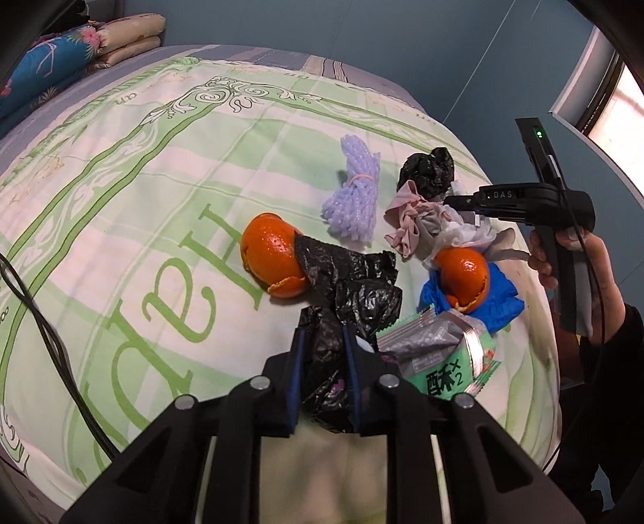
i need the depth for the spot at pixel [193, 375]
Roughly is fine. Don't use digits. Five inches.
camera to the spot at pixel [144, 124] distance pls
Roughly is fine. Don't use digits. Nine inches.
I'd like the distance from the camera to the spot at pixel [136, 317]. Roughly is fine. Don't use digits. Five inches.
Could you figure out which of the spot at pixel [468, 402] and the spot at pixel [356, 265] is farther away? The spot at pixel [356, 265].
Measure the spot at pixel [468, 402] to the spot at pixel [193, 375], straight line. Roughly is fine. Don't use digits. Five inches.
